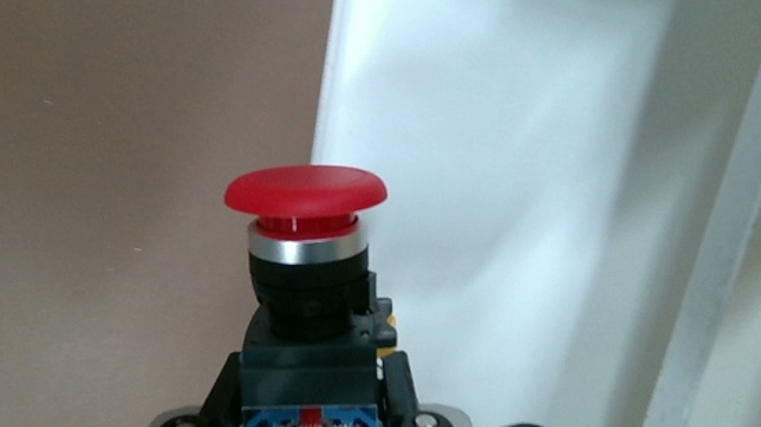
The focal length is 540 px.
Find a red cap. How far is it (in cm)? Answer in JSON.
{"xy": [298, 201], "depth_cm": 12.1}
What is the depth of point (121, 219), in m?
0.358
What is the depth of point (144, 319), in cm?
37.6
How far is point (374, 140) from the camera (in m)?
0.308
